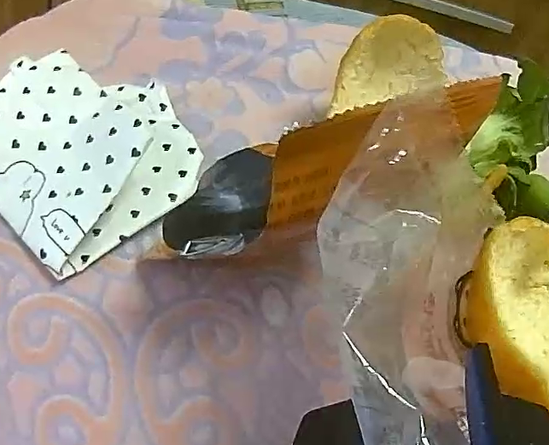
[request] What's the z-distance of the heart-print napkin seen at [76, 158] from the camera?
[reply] 18.6 cm
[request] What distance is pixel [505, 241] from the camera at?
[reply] 16.5 cm
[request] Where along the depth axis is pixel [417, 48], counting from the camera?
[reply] 21.9 cm
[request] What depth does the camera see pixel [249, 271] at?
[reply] 18.9 cm
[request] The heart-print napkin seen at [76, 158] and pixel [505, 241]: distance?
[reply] 15.7 cm
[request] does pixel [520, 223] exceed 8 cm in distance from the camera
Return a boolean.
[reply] true
